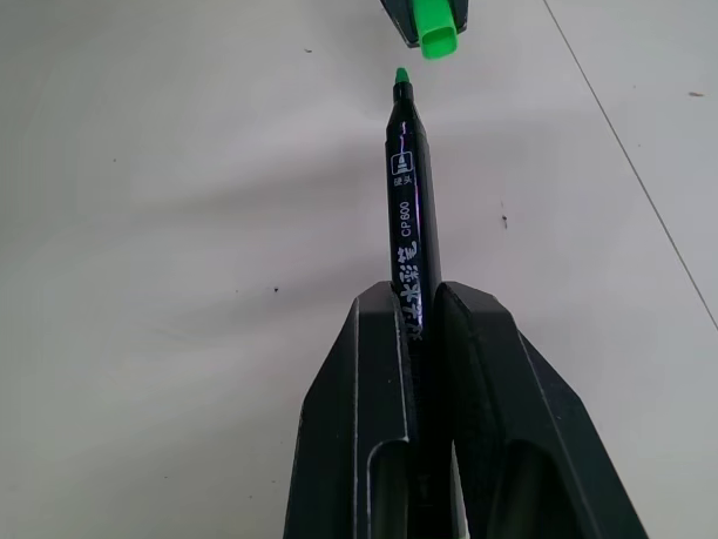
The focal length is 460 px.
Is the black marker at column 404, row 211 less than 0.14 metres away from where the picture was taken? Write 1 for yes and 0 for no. 1
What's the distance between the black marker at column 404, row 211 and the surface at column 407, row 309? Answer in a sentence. It's about 0.022 metres.
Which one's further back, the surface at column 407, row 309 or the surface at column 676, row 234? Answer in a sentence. I'd go with the surface at column 676, row 234.
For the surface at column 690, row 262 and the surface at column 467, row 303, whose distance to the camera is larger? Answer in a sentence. The surface at column 690, row 262, it's more distant.
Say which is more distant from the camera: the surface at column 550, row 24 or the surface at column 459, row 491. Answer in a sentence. The surface at column 550, row 24 is deeper.
